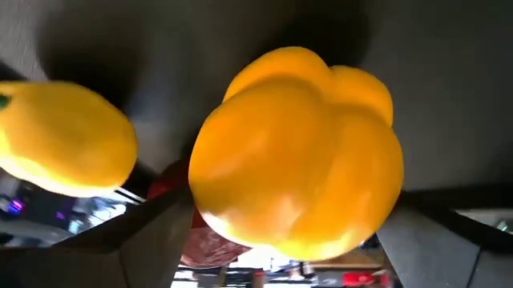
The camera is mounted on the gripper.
> If someone meant to list the yellow fruit at (68, 142) and the yellow bell pepper at (296, 167) from right to left but mistakenly went left to right, which would they name first, the yellow fruit at (68, 142) or the yellow bell pepper at (296, 167)?
the yellow fruit
> If the camera pans left, will the yellow fruit at (68, 142) drift toward the middle of the frame?
yes
